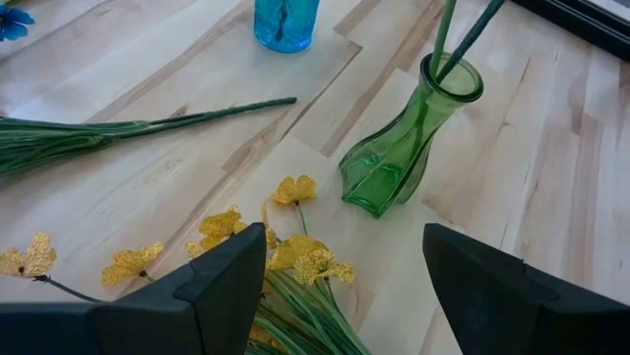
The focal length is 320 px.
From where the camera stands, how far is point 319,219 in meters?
0.25

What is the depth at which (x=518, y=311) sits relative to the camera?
0.207 feet

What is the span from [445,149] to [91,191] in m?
0.30

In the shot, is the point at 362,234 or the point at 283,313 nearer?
the point at 283,313

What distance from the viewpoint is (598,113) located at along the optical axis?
0.39 m

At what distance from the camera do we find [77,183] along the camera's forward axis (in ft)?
0.73

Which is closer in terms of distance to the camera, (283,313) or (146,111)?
(283,313)

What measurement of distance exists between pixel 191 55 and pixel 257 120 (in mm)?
97

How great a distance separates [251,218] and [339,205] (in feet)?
0.23

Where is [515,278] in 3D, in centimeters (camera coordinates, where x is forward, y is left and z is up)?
(6.7, -4.2, -2.1)

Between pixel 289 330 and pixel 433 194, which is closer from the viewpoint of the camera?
pixel 289 330

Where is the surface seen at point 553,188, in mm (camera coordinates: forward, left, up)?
(318, -237, -9)

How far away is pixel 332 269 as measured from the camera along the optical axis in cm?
18.5

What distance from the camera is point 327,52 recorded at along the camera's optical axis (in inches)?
13.57

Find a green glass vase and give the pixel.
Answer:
[400, 153]

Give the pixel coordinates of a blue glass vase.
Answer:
[285, 20]

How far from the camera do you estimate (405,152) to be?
0.21 m

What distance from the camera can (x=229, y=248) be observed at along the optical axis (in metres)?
0.08

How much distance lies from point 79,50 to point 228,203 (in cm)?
20.0
